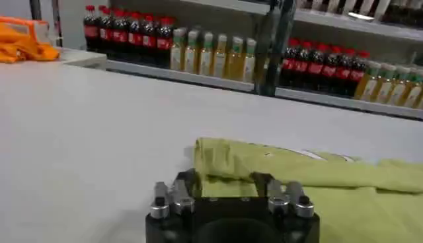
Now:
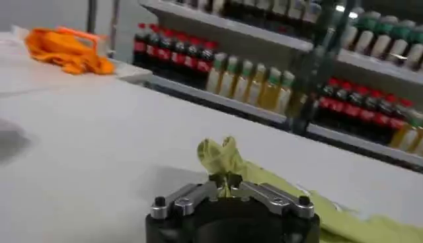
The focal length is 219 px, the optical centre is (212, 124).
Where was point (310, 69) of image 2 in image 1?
[270, 33]
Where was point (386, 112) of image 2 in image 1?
[347, 66]
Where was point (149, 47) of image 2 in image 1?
[102, 30]
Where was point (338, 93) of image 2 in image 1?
[301, 53]
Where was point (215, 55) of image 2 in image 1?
[174, 31]
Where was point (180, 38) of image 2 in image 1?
[134, 17]
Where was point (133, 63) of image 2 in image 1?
[87, 49]
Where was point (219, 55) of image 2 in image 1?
[177, 30]
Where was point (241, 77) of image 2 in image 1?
[204, 50]
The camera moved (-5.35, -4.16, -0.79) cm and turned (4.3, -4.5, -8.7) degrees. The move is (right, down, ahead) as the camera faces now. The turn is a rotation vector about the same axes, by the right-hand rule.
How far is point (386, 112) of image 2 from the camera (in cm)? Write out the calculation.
Same point in image 1: (347, 66)
Lens distortion: small
Corrected for the turn = (347, 66) rotated by (-4.3, 4.5, 8.7) degrees = (376, 104)
Parallax in x = 376 - 386 = -10 px
Pixels from centre = 376 - 212 = 164 px
Depth = (focal length * move right - pixels from centre * move ahead) / parallax = (219 * (-5.35) - 164 * (-0.79)) / (-10) = (-1171.65 - (-129.56)) / (-10) = -1042.09 / (-10) = 104.2 cm
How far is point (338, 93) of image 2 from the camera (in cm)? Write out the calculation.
Same point in image 1: (301, 53)
Lens distortion: small
Corrected for the turn = (301, 53) rotated by (-4.3, 4.5, 8.7) degrees = (329, 84)
Parallax in x = 329 - 338 = -9 px, too small to triangulate
Depth ~ 104.9 cm
